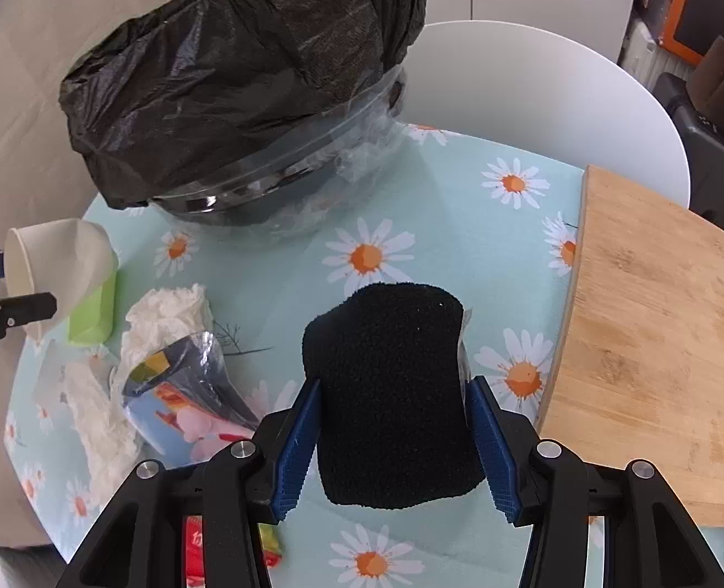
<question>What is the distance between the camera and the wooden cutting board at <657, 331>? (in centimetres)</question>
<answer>approximately 15.7 cm</answer>
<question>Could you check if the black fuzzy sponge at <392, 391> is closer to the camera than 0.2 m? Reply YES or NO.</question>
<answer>YES</answer>
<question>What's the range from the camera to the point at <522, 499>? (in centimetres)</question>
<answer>approximately 6.0 cm</answer>
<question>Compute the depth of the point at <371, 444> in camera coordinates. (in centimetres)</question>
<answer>approximately 11.0 cm</answer>
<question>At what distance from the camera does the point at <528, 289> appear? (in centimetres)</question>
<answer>approximately 20.5 cm</answer>
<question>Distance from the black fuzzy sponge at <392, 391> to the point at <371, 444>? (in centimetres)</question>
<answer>approximately 2.0 cm</answer>
